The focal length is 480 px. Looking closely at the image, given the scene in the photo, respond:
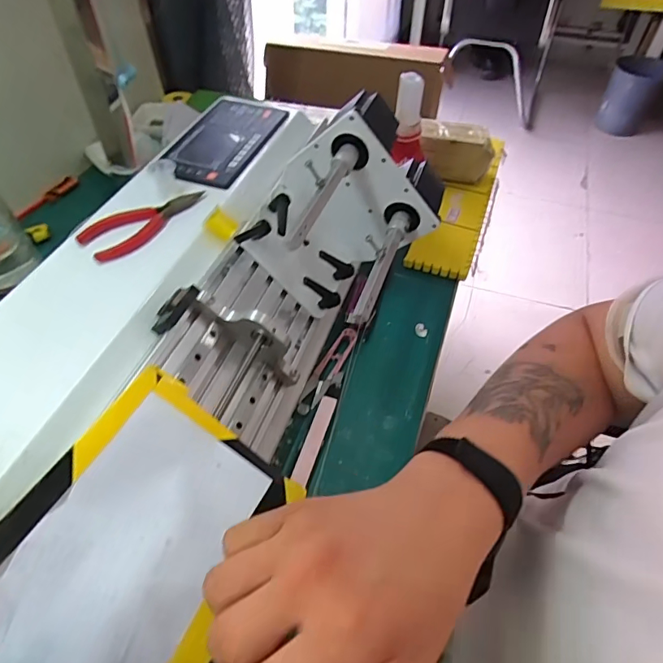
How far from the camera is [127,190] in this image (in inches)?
18.06

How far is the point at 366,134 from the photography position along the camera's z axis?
431mm

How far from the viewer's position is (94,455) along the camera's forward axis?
0.980 ft

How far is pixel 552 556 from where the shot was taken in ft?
1.081

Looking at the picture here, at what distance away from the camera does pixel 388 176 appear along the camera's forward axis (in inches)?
18.12

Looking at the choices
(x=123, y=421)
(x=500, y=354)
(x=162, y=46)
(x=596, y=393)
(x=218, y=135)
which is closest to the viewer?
(x=123, y=421)

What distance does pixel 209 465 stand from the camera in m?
0.330

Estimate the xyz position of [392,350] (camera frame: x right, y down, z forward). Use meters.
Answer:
(0.068, 0.021, 0.539)

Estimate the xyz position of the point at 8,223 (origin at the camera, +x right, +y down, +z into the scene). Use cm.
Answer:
(-36.9, -12.3, 54.8)

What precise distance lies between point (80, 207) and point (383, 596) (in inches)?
27.83

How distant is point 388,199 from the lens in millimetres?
477

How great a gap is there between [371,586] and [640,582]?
0.142m

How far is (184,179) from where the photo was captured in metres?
0.496

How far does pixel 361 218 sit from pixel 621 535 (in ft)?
1.160

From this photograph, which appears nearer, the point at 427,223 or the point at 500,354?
the point at 427,223

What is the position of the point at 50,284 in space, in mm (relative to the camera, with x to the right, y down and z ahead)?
(-233, -39, 398)

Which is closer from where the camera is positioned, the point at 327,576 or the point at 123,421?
the point at 327,576

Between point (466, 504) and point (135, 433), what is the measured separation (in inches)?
8.34

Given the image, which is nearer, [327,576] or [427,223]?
[327,576]

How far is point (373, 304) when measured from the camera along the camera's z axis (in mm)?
409

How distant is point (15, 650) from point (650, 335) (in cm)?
42.7

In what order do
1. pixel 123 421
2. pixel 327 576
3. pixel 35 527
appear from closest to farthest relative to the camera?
pixel 327 576 → pixel 35 527 → pixel 123 421

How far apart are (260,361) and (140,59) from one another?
699 mm
